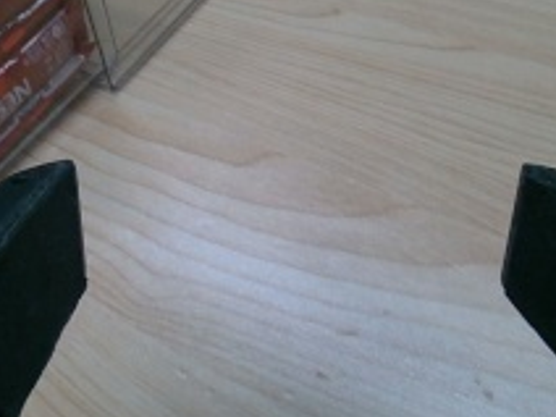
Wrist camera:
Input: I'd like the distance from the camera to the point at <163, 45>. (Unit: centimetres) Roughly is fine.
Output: 26 centimetres
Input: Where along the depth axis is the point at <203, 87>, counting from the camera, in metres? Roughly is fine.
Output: 0.25 metres
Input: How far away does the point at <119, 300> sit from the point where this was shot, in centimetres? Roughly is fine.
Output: 19 centimetres
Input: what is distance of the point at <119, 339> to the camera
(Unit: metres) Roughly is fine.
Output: 0.18 metres
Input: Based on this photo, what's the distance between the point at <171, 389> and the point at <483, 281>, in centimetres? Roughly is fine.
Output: 10 centimetres
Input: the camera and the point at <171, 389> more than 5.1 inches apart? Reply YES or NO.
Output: YES
